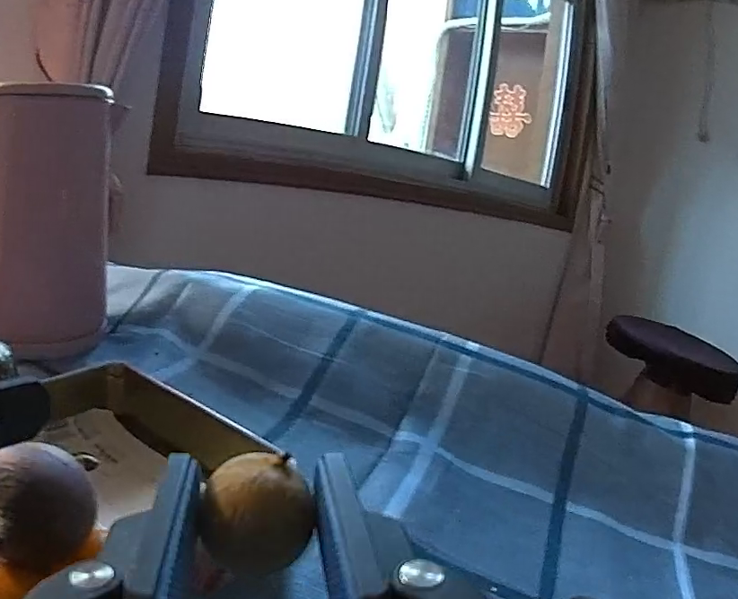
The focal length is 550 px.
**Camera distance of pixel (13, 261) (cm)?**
approximately 37.1cm

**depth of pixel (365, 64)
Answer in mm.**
approximately 1514mm

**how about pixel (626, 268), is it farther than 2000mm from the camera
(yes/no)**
yes

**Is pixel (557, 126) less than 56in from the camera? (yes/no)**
no

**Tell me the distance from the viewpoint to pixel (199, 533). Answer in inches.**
approximately 4.1in

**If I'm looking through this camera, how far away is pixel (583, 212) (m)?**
approximately 2.381m

